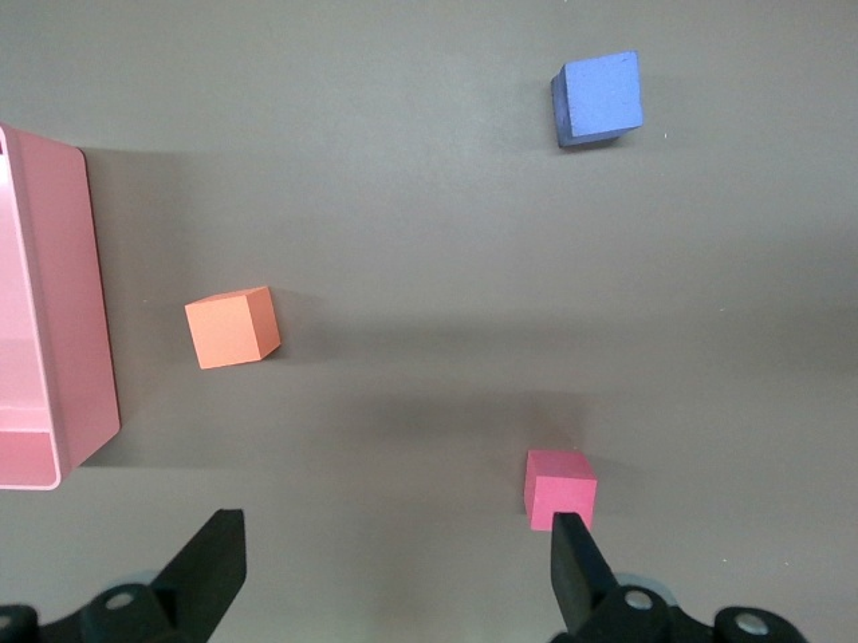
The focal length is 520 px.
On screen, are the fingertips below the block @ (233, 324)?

yes

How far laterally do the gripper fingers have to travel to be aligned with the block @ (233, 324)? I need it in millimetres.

left by 174 mm

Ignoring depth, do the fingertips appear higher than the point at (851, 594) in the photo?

yes

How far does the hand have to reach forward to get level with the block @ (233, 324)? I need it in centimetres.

~31.9 cm

